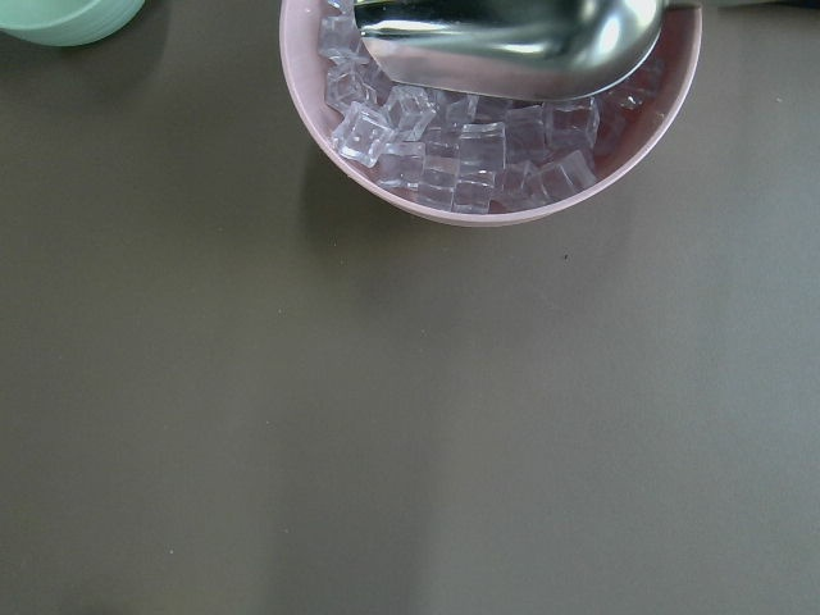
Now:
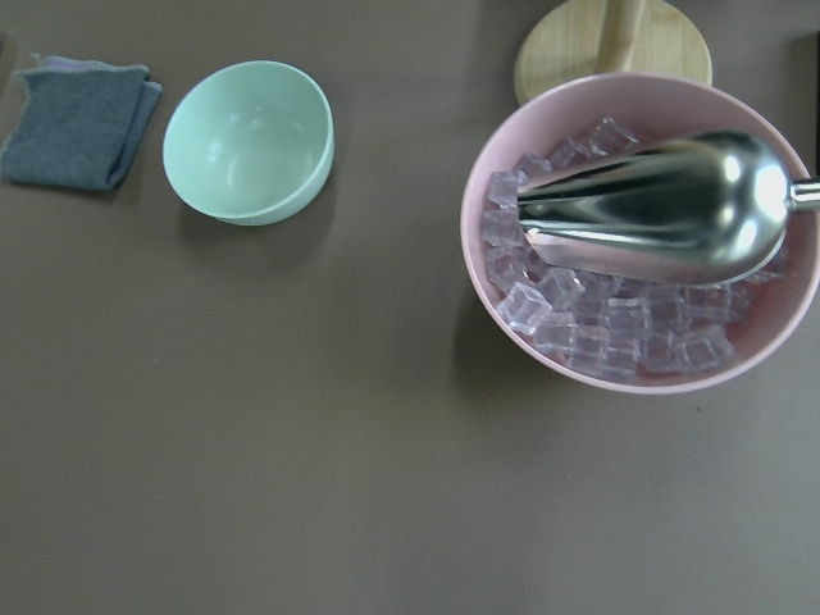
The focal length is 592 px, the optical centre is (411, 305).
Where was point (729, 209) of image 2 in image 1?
[591, 3]
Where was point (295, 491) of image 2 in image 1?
[123, 353]
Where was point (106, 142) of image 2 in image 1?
out of view
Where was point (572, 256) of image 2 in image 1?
[417, 69]
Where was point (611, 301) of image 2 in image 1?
[466, 128]
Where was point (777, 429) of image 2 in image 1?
[645, 278]
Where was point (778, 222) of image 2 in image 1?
[647, 18]
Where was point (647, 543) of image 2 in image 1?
[501, 398]
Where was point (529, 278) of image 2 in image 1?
[374, 101]
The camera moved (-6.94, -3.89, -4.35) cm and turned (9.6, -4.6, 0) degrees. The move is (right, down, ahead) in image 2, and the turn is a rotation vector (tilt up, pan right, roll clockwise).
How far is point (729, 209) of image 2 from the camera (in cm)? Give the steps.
In image 1: (591, 3)
Lens distortion: small
Corrected for the turn = (591, 3) rotated by (-9.6, 4.6, 0) degrees = (630, 113)
Shift in x = 630 - 729 = -99 px
Pixels from centre = 630 - 411 = 219 px
Depth = (focal length * move right - pixels from centre * move ahead) / shift = (592 * (-6.94) - 219 * (-4.35)) / (-99) = (-4108.48 - (-952.65)) / (-99) = -3155.83 / (-99) = 31.9 cm
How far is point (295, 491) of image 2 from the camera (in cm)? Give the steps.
In image 1: (123, 353)
Lens distortion: small
Corrected for the turn = (123, 353) rotated by (-9.6, 4.6, 0) degrees = (173, 452)
Shift in x = 173 - 295 = -122 px
Pixels from centre = 173 - 411 = -238 px
Depth = (focal length * move right - pixels from centre * move ahead) / shift = (592 * (-6.94) - (-238) * (-4.35)) / (-122) = (-4108.48 - 1035.3) / (-122) = -5143.78 / (-122) = 42.2 cm
